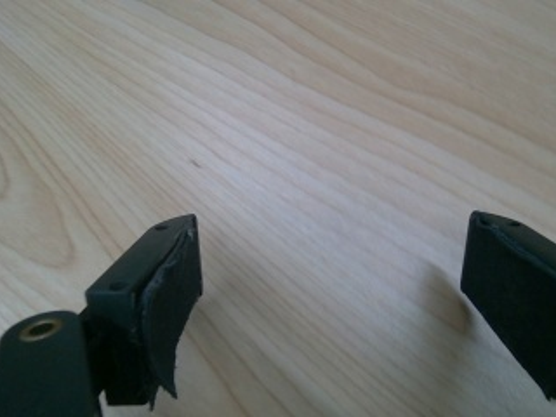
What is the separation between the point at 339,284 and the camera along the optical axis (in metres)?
0.111

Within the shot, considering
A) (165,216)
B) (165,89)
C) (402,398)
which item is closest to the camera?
(402,398)

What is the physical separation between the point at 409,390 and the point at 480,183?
72 mm

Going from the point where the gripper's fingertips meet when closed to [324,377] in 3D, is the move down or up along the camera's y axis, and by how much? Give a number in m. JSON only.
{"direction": "down", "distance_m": 0.039}

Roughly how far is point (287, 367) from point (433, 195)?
0.235ft

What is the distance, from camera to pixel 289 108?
0.144 metres

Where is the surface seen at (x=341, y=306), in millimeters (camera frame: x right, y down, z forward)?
(18, 28, 108)

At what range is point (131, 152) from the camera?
13.7 cm

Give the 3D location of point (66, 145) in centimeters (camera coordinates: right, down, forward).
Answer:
(-7.5, -2.3, 13.9)

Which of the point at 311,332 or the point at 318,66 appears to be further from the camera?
the point at 318,66

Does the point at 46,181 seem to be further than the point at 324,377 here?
Yes

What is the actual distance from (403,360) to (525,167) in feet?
0.266

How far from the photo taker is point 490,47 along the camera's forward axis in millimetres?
155

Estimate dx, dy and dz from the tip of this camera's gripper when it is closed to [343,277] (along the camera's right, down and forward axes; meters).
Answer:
(0.004, 0.014, 0.001)

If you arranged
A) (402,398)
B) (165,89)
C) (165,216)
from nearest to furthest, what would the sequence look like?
(402,398), (165,216), (165,89)

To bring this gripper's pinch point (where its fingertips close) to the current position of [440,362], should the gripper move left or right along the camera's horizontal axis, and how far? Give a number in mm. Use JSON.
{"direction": "right", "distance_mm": 28}

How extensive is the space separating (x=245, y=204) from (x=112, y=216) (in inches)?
1.70

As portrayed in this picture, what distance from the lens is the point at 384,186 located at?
126 mm

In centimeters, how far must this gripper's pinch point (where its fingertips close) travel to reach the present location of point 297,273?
1.7

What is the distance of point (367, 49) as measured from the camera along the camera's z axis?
157mm

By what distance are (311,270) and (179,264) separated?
0.047m

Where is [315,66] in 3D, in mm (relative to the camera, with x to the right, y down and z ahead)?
(15, -58, 153)

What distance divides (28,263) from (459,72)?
0.169m

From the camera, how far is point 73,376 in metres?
0.052

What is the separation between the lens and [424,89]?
0.478ft

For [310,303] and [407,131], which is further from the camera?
[407,131]

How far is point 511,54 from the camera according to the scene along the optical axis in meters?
0.153
